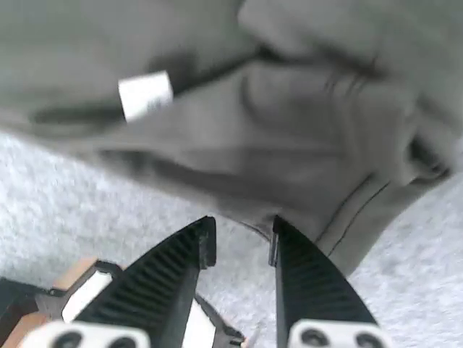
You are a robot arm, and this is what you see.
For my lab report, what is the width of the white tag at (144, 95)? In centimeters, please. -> 1.4 cm
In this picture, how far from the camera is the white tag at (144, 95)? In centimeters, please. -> 13.5 cm
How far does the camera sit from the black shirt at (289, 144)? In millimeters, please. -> 140 mm
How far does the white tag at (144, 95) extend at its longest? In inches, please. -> 0.9 in
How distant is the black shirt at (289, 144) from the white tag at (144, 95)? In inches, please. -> 2.5 in
